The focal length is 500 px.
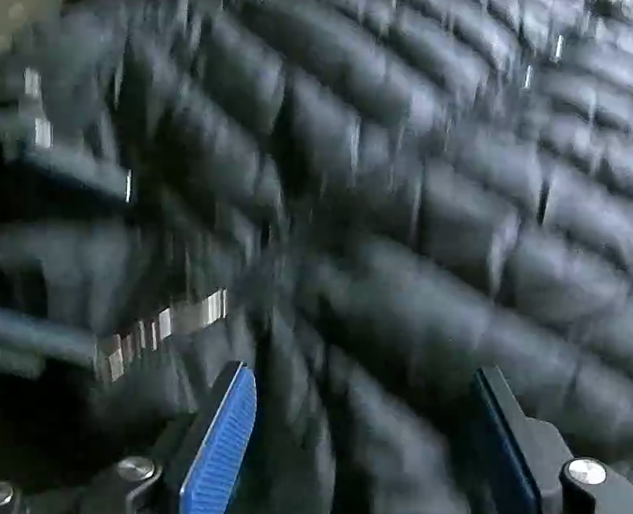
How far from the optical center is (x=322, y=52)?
22.5 centimetres

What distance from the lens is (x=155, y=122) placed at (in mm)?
198

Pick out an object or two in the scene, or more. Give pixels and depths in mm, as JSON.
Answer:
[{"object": "jacket", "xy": [518, 171], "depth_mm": 197}]

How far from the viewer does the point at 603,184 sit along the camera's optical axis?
19.0cm

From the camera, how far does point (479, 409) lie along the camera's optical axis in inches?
3.92

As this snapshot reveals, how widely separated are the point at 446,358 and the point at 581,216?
9.0cm

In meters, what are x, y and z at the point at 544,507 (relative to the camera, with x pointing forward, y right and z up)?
(0.065, 0.035, -0.041)

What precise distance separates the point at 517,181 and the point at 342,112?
83 millimetres

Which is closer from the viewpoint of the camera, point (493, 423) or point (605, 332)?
point (493, 423)

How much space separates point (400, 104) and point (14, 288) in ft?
0.595

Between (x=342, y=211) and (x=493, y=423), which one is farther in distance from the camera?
(x=342, y=211)

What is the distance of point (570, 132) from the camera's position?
208 mm

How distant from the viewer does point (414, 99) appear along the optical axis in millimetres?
217

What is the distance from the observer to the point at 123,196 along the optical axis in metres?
0.180

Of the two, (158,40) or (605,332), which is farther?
(158,40)

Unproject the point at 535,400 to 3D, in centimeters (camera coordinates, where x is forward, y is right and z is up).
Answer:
(14.2, 7.0, -4.8)

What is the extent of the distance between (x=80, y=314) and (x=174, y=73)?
11.8cm

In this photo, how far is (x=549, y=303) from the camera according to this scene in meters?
0.162
